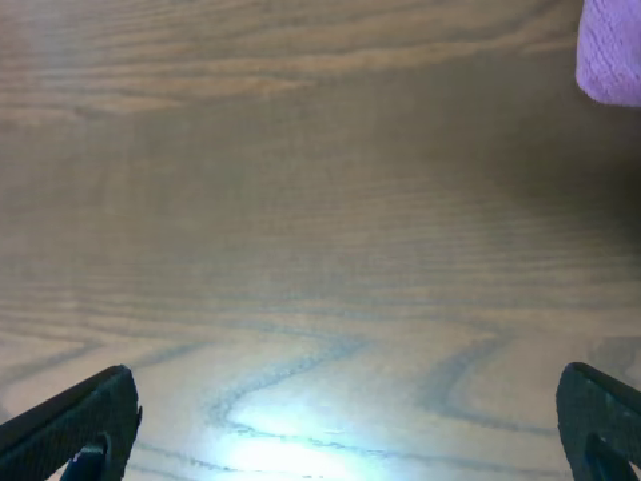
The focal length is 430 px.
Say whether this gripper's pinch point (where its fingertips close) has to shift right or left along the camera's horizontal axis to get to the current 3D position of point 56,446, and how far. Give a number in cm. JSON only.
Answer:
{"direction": "left", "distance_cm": 4.8}

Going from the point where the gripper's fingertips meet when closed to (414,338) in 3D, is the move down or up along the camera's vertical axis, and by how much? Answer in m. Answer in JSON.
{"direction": "down", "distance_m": 0.025}

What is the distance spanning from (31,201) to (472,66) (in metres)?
0.355

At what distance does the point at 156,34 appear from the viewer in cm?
35.7

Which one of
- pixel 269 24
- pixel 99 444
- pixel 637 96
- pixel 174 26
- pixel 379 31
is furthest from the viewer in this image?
pixel 174 26

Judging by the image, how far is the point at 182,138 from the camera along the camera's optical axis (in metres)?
0.332

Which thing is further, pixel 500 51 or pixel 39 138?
pixel 39 138

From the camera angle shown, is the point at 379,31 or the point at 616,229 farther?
the point at 379,31

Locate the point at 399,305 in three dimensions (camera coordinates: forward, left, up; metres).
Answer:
(0.265, -0.049, -0.040)

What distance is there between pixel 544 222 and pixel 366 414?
0.513ft

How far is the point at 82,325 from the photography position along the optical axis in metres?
0.327

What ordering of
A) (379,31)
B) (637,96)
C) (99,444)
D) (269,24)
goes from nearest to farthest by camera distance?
(99,444) → (637,96) → (379,31) → (269,24)

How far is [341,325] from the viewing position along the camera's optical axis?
0.273 m

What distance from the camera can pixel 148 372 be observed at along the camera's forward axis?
305 mm

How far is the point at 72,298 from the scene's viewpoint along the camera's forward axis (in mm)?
333

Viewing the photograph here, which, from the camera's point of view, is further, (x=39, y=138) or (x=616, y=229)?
(x=39, y=138)

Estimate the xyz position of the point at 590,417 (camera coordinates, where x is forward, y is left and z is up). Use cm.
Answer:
(7.7, -5.0, -3.3)

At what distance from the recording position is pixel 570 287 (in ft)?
0.789

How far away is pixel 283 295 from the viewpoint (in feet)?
0.943

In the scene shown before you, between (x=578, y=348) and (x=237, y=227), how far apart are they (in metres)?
0.225

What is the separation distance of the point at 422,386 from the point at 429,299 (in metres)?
0.051

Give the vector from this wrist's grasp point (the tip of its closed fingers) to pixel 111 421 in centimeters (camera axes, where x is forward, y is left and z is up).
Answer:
(-0.6, 4.6, -0.2)

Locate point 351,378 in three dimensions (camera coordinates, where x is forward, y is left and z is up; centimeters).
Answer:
(26.6, -2.0, -8.5)

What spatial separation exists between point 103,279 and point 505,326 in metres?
0.281

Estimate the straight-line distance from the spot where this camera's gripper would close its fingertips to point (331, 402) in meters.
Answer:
0.184

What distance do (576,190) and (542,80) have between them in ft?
0.242

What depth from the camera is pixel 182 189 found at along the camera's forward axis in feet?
1.061
